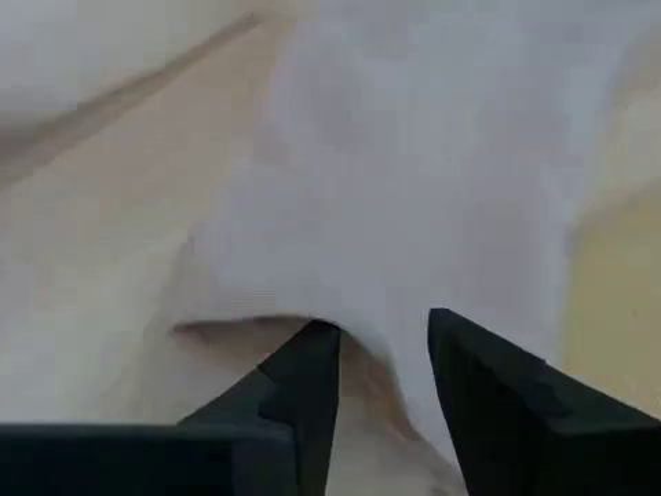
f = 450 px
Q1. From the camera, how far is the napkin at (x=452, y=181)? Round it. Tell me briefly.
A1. Somewhere near 17 centimeters.

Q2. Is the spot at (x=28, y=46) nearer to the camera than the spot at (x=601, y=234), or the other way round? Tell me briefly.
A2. the spot at (x=28, y=46)

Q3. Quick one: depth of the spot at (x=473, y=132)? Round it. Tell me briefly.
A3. It's 17 centimeters away.

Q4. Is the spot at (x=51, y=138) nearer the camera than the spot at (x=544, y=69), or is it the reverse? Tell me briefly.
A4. The spot at (x=51, y=138), by the look of it.

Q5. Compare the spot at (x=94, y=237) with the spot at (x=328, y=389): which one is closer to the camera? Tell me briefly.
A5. The closer one is the spot at (x=328, y=389).

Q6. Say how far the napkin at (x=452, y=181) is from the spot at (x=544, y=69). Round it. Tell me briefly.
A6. Around 7 centimeters.

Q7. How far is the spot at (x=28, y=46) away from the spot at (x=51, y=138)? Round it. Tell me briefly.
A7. My estimate is 3 centimeters.

